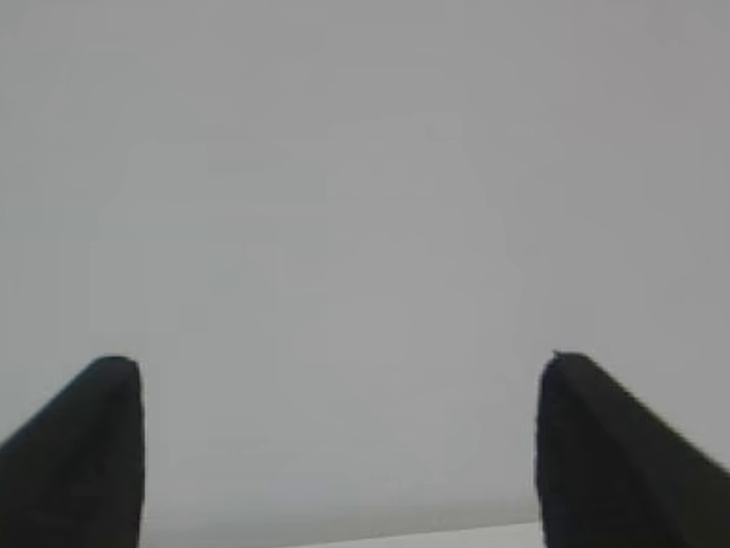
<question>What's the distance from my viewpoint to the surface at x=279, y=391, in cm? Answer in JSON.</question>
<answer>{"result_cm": 51.5}</answer>
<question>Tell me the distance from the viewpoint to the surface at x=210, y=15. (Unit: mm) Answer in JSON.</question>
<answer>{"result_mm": 399}</answer>
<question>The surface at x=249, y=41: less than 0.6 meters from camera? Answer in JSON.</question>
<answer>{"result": true}</answer>
